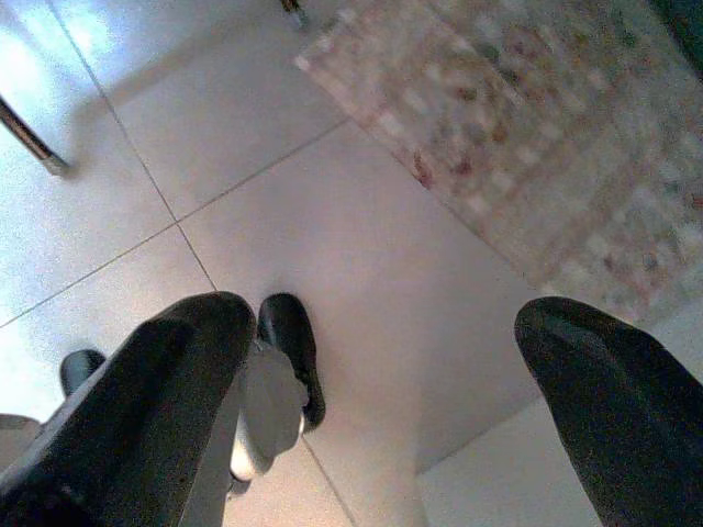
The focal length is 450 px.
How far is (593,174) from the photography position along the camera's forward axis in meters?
0.652

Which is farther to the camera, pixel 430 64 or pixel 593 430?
pixel 430 64

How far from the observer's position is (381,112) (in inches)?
25.46

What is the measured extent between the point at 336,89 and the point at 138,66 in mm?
284

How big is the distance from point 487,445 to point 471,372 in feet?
0.331

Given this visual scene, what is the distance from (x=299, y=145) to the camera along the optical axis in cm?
63.7

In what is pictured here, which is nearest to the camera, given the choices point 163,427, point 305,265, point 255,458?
point 163,427

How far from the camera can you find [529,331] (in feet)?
0.314

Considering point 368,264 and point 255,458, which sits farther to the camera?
point 368,264

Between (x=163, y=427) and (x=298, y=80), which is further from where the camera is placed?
(x=298, y=80)

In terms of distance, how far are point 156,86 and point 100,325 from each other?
0.347 meters

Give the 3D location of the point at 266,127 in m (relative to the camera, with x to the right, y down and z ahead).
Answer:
(-0.123, -0.187, 0.636)

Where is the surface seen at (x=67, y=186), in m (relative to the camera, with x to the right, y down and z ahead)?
(-0.400, -0.101, 0.621)

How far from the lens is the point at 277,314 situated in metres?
0.598

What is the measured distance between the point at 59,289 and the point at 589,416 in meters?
0.700

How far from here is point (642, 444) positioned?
0.210 feet

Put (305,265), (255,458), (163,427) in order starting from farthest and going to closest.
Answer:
(305,265)
(255,458)
(163,427)

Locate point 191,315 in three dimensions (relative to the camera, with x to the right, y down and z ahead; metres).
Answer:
(-0.030, 0.011, 0.083)

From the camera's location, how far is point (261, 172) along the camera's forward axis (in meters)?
0.632

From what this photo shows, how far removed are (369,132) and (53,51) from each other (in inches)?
18.35

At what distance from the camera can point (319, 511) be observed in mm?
617

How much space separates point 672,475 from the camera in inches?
2.37

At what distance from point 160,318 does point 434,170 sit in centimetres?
60.3
